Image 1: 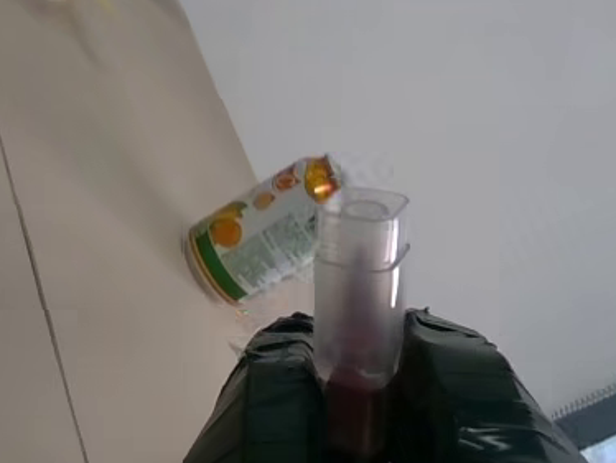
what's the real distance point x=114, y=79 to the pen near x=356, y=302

About 43.2 cm.

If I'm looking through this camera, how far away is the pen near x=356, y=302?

About 7.6 cm.

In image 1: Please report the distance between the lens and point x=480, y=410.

About 6.6 cm.

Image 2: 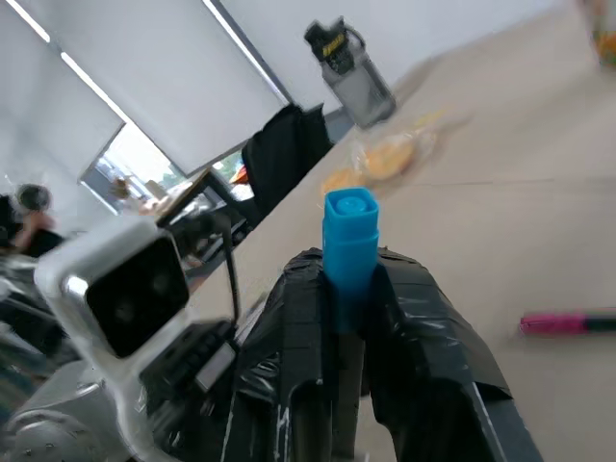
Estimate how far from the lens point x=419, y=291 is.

About 7.0 cm.

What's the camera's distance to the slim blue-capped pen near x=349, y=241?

About 7.3 cm.

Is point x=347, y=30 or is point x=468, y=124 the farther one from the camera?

Point x=347, y=30.

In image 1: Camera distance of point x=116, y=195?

About 37.7 cm.

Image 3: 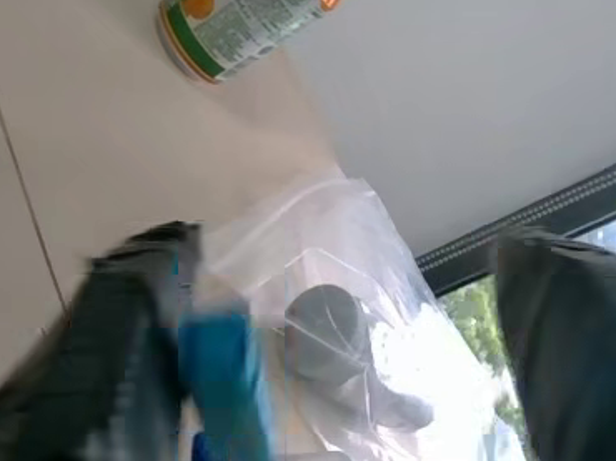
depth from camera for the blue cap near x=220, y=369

About 7.9 cm.

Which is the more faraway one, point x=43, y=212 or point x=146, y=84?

Point x=146, y=84.

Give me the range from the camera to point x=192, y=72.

About 37.1 cm.

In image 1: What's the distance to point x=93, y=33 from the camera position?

About 47.3 cm.

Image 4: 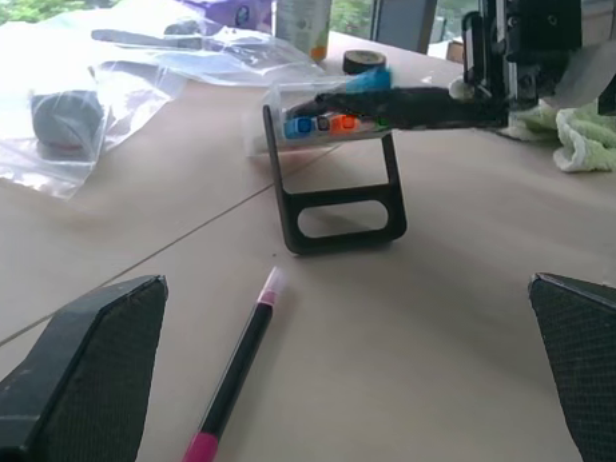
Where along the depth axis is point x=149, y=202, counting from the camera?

About 35.1 cm.

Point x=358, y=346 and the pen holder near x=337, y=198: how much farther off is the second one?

About 6.3 cm.

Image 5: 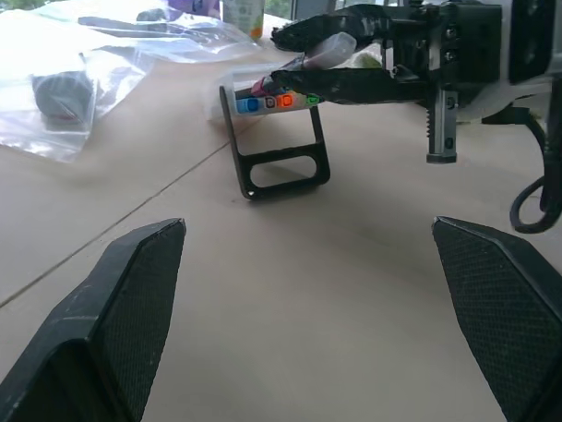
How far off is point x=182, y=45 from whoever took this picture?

About 42.9 cm.

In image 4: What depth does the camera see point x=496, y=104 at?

About 25.7 cm.

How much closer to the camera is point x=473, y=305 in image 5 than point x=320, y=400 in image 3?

23.5 cm.

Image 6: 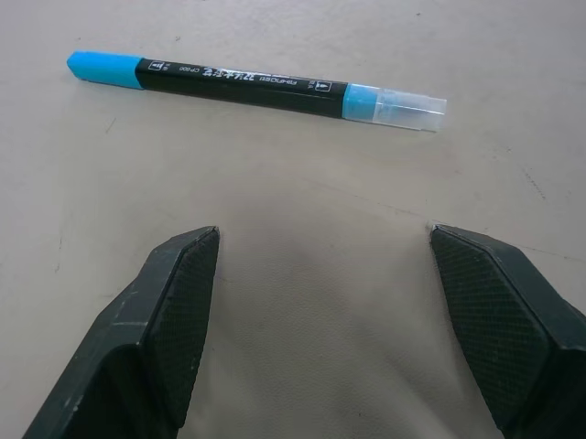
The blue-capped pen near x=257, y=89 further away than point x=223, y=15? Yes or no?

No.

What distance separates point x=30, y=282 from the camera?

About 10.7 cm.

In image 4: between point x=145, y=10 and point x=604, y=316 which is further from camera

Point x=145, y=10.

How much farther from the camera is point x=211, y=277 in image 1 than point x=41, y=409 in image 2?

19.4 cm.

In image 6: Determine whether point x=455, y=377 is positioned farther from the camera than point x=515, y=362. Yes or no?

Yes.

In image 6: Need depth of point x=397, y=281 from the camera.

About 9.8 cm.

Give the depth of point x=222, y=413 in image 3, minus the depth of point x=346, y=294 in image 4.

-19.9 cm.

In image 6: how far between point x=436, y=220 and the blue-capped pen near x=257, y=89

About 7.4 cm.

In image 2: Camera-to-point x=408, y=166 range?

About 44.5 cm.

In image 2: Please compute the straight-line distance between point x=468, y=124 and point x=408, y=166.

About 7.8 cm.

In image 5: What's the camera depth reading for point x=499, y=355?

About 7.2 cm.

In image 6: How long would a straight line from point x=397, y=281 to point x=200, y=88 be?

About 9.7 cm.

